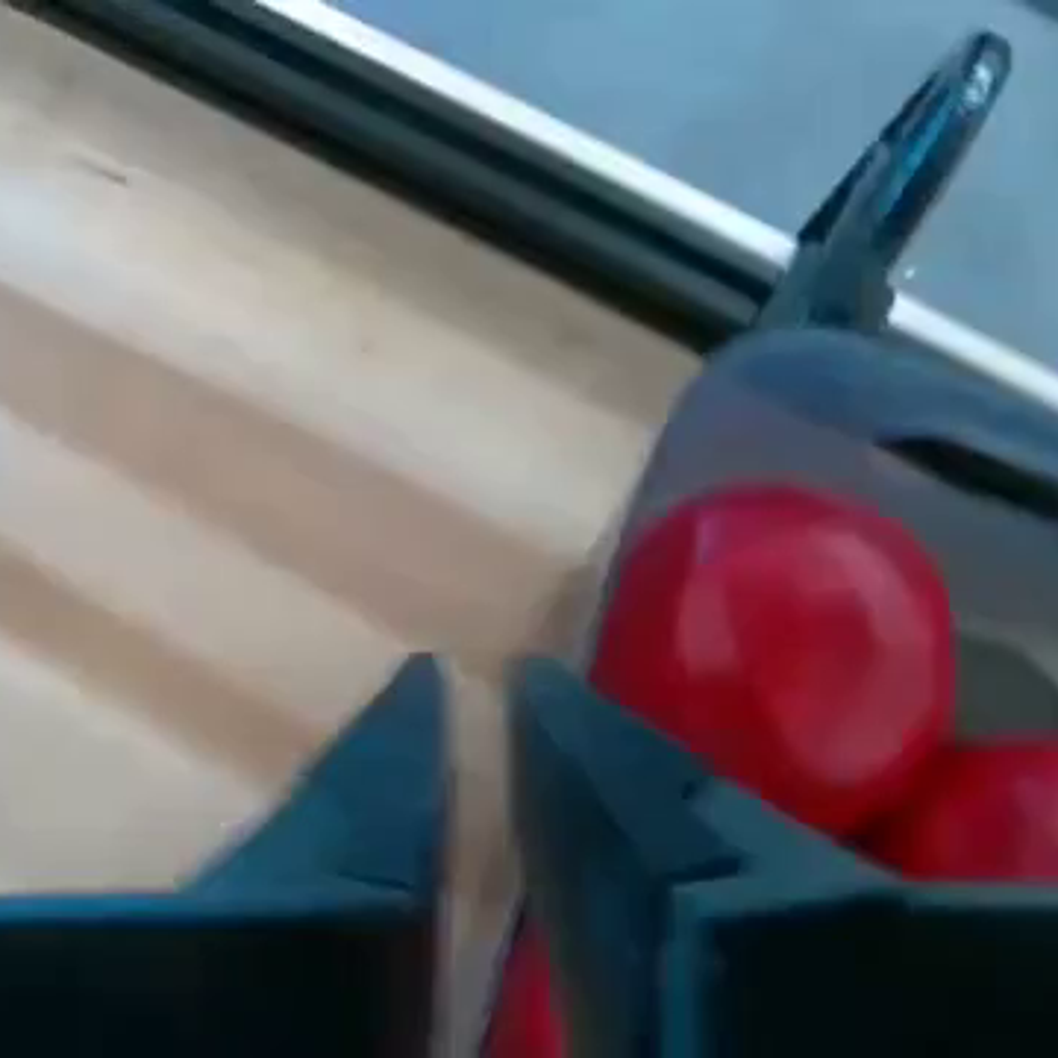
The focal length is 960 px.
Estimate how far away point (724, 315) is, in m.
0.229
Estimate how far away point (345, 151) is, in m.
0.243
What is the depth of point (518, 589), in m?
0.220
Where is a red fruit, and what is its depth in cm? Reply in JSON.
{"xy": [774, 648], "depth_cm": 14.7}
